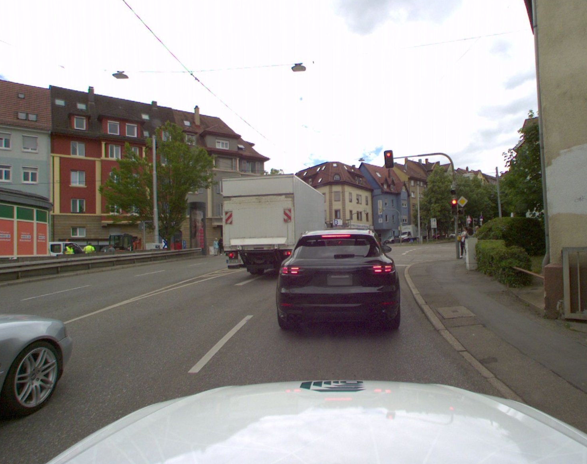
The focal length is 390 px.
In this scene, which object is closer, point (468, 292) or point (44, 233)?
point (468, 292)

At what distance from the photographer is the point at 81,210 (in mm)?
53054

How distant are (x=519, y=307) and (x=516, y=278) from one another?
1.86 metres

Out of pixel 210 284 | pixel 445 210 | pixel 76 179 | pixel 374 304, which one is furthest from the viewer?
pixel 445 210

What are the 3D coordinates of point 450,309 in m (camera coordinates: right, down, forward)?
(2.92, 1.41, 6.87)

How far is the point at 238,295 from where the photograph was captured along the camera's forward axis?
402 inches

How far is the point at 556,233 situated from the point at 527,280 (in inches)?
107

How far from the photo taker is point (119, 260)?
22201mm

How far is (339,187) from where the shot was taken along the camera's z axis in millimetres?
68910

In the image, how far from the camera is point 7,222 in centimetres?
1753

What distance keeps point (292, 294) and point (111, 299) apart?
646 cm

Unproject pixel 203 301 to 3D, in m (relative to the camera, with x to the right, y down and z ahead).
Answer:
(-2.05, 1.61, 9.27)

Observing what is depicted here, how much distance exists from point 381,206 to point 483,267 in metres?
52.4

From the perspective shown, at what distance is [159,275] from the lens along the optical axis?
16.4 metres

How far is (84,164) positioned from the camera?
47.3 meters

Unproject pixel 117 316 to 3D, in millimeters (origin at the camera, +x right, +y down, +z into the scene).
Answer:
(-3380, 1631, 7856)

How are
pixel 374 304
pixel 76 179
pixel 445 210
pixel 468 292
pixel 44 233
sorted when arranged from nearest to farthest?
pixel 374 304, pixel 468 292, pixel 44 233, pixel 76 179, pixel 445 210

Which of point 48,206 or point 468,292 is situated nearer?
point 468,292

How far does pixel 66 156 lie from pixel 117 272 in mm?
33656

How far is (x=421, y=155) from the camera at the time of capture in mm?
20817

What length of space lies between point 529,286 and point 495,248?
193 centimetres

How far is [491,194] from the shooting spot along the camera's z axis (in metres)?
75.1

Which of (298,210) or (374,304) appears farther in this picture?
(298,210)
